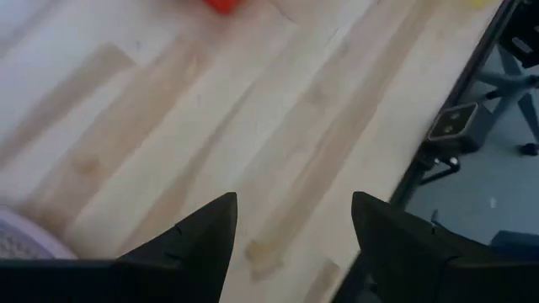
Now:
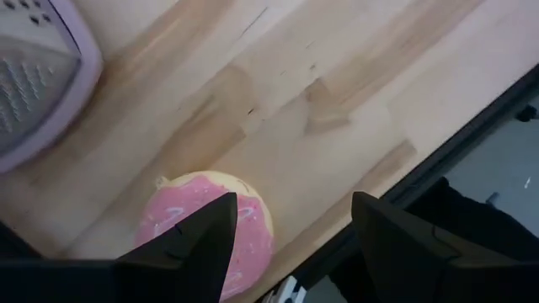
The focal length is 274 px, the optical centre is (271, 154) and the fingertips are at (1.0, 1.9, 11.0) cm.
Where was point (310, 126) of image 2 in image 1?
[254, 274]
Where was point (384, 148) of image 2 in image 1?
[315, 272]
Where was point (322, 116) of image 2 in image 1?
[262, 265]
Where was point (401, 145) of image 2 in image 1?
[326, 265]
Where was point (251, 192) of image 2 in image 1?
out of view
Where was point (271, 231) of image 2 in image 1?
out of view
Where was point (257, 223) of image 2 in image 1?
out of view
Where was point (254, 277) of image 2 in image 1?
out of view
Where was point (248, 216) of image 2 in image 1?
out of view
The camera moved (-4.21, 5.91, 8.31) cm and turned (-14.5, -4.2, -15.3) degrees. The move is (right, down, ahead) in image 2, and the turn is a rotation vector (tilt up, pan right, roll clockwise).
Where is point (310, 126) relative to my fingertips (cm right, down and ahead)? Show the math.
Match in image 1: (254, 274)
Lens distortion: small
Without the rotation = (254, 274) rotated by (14.5, 4.2, 15.3) degrees = (255, 193)
Parallax in y = 193 - 126 = 67 px
Pixels from centre = 193 - 154 = 39 px
Depth = (focal length * move down - pixels from centre * move ahead) / parallax = (274 * 5.91 - 39 * 8.31) / 67 = (1619.34 - 324.09) / 67 = 1295.25 / 67 = 19.3 cm
Right of the camera = (x - centre x) * depth / focal length = (310 - 271) * 19.3 / 274 = 2.7 cm
Down from the camera = (y - centre y) * depth / focal length = (126 - 154) * 19.3 / 274 = -2.0 cm
Offset = (right, down, depth) - fingertips = (2.7, -2.0, 19.3) - (1.0, 1.9, 11.0) = (1.7, -3.9, 8.3) cm
Between the fingers? no
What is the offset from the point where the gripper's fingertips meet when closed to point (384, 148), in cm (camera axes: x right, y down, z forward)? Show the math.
Match in image 1: (315, 272)
Lens distortion: small
Without the rotation = (315, 272) rotated by (14.5, 4.2, 15.3) degrees = (310, 207)
Parallax in x = 310 - 384 = -74 px
Pixels from centre = 310 - 271 = 39 px
Depth = (focal length * move right - pixels from centre * move ahead) / parallax = (274 * (-4.21) - 39 * 8.31) / (-74) = (-1153.54 - 324.09) / (-74) = -1477.63 / (-74) = 20.0 cm
Right of the camera = (x - centre x) * depth / focal length = (384 - 271) * 20.0 / 274 = 8.2 cm
Down from the camera = (y - centre y) * depth / focal length = (148 - 154) * 20.0 / 274 = -0.4 cm
Offset = (right, down, depth) - fingertips = (8.2, -0.4, 20.0) - (1.0, 1.9, 11.0) = (7.2, -2.3, 9.0) cm
Between the fingers? no
